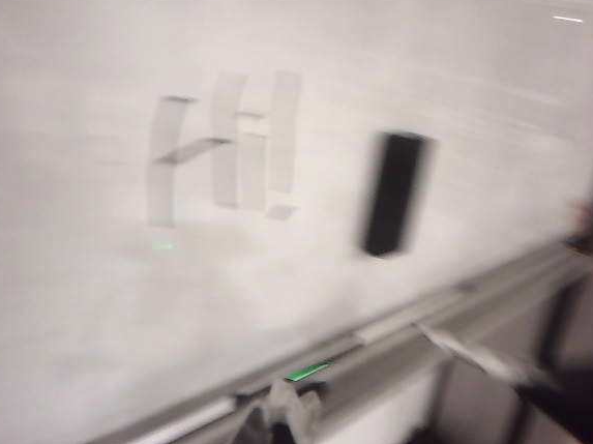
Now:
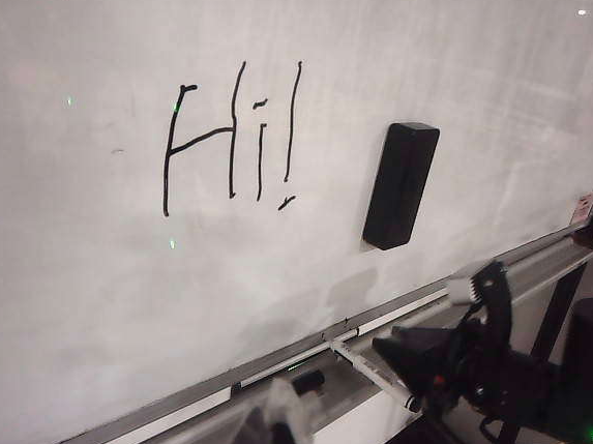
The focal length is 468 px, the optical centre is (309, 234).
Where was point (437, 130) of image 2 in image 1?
[434, 140]
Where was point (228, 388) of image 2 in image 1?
[227, 398]
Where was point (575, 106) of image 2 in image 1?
[572, 113]
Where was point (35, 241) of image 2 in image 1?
[33, 251]
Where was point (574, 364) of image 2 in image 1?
moved
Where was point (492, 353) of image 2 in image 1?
moved
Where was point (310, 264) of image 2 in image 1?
[308, 272]
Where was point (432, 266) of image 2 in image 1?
[431, 274]
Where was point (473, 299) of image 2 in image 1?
moved
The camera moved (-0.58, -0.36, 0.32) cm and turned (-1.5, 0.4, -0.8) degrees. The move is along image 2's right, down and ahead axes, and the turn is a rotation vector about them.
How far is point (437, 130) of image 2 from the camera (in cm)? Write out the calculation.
Match in image 1: (434, 140)
Lens distortion: small
Without the rotation = (434, 140) rotated by (1.5, -0.4, 0.8) degrees = (433, 129)
Disparity in x = 433 - 437 = -4 px, too small to triangulate
Estimated depth ≈ 44.7 cm
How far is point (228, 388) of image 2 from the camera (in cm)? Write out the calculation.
Match in image 1: (227, 398)
Lens distortion: small
Without the rotation = (227, 398) rotated by (1.5, -0.4, 0.8) degrees = (222, 383)
Disparity in x = 222 - 228 = -6 px, too small to triangulate
Estimated depth ≈ 42.9 cm
